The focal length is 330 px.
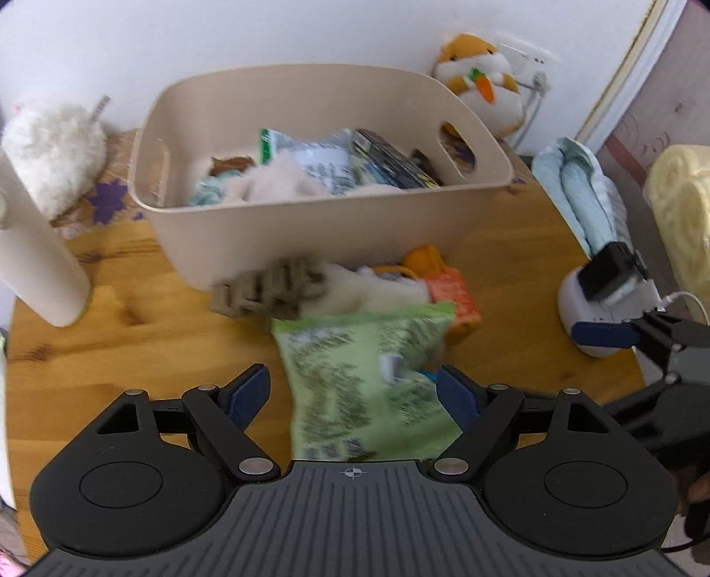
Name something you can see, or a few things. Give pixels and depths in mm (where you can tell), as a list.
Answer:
- green snack bag [363,377]
- dark box [390,162]: 327 mm
- wooden table [133,354]: 234 mm
- white plush [53,146]

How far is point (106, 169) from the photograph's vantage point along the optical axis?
0.314 m

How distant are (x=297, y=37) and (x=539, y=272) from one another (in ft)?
1.448

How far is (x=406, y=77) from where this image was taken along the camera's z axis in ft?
1.006

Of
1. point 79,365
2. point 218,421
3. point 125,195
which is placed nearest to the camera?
point 218,421

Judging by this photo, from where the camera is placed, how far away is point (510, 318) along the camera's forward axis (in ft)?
1.059

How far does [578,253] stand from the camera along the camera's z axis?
1.261 feet

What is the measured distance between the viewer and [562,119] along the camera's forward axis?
1.778ft

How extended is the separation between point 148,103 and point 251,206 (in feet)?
1.055

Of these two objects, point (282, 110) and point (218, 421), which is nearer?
point (218, 421)

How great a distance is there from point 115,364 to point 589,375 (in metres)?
0.483

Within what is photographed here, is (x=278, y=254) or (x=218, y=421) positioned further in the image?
(x=278, y=254)

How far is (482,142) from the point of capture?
0.276 metres

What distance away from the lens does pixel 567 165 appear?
537 mm

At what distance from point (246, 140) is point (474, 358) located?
1.088 feet

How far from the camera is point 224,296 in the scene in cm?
23.3

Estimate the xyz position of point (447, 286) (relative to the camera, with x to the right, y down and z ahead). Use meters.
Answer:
(0.074, -0.006, 0.254)

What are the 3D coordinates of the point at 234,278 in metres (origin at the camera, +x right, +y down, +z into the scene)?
(-0.089, -0.011, 0.237)
